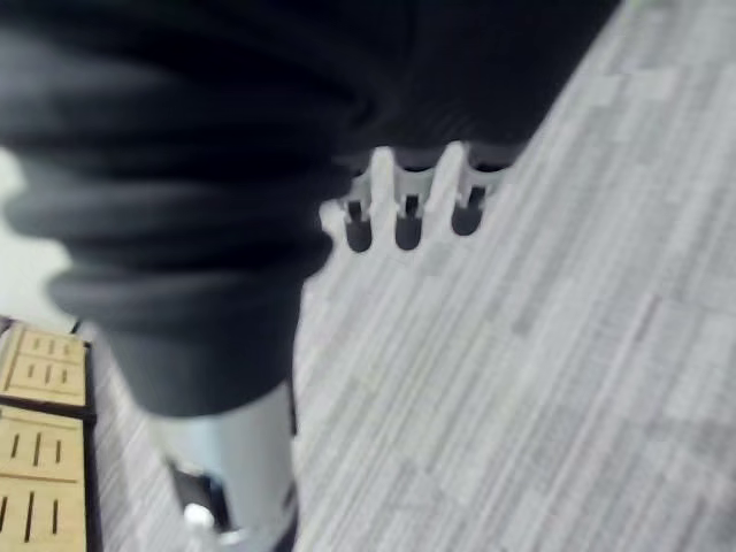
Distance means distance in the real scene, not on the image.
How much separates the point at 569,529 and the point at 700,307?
0.33 meters

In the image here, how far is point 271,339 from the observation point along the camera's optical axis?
0.07 metres

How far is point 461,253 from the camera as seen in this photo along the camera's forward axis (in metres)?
0.72

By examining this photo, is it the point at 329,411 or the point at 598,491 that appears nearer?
the point at 598,491

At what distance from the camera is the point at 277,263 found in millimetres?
60

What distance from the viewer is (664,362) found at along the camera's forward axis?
440 millimetres

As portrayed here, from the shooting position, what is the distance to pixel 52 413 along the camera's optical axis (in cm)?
153.3

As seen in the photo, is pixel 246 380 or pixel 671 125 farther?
pixel 671 125

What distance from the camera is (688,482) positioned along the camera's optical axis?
382 mm

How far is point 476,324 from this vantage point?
64.0 centimetres

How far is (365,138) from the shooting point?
0.08 meters

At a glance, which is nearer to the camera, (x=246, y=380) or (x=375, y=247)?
(x=246, y=380)

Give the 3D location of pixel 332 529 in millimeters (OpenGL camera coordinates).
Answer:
(-52, -480, -693)

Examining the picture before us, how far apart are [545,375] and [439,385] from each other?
0.601ft

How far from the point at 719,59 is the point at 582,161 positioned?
0.772 ft

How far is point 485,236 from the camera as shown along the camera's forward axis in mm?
695

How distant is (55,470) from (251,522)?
72.37 inches

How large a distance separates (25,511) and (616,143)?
6.445 ft

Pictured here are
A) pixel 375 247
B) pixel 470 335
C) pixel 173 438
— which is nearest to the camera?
pixel 173 438

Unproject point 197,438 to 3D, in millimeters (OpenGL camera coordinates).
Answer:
(-29, -27, -63)

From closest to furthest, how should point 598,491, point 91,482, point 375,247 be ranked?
point 598,491 → point 375,247 → point 91,482

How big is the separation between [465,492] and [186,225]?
2.049 ft

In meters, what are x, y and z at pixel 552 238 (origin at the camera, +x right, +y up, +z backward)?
(0.335, 0.088, -0.601)
